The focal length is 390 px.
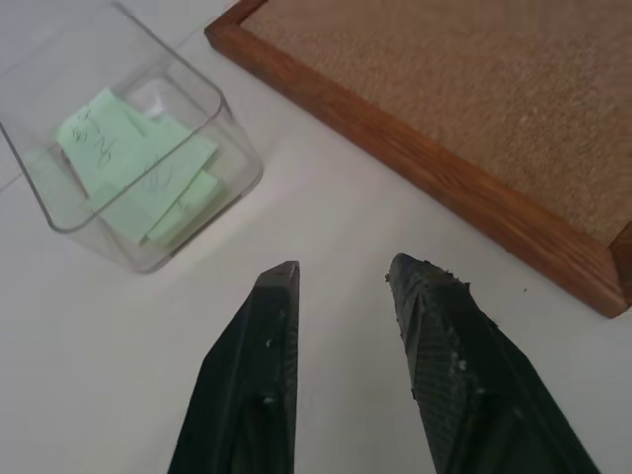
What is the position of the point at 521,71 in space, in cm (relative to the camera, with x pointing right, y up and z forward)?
(11.0, 9.0, 20.6)

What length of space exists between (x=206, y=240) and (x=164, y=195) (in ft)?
0.117

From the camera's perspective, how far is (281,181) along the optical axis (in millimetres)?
226

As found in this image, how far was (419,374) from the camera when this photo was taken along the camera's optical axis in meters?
0.085

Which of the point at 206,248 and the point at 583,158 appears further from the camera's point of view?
the point at 206,248

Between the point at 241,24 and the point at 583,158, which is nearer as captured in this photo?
the point at 583,158

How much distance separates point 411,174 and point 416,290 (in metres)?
0.117

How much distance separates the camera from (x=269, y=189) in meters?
0.226

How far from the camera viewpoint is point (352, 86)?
0.231 m

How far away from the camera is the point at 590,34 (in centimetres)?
20.4

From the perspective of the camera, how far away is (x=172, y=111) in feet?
0.882

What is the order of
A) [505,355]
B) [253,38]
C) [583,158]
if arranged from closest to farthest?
[505,355] → [583,158] → [253,38]

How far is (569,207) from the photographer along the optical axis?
173mm

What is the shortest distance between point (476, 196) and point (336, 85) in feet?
0.368

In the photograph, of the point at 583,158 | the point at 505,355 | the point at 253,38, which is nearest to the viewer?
the point at 505,355

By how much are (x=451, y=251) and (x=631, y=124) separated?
4.03 inches

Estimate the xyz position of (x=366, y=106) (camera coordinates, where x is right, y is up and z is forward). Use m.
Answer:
(0.028, 0.075, 0.218)

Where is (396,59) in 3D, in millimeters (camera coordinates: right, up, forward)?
(48, 108, 232)

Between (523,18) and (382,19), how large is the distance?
0.083m

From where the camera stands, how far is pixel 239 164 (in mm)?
221

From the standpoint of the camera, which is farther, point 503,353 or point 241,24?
point 241,24

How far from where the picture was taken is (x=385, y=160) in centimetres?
20.1

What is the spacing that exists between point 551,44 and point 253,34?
7.38 inches
